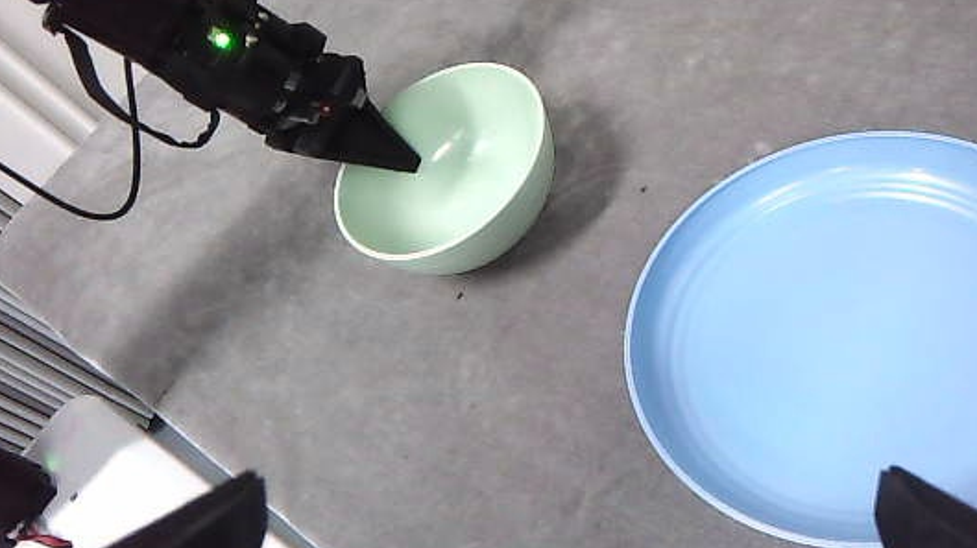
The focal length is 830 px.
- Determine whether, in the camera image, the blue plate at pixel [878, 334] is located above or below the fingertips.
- above
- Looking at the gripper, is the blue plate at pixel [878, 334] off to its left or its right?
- right
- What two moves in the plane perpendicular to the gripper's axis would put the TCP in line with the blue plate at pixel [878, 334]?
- right: 135 millimeters, then down: 77 millimeters
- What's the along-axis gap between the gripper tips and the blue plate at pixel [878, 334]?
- 233 millimeters
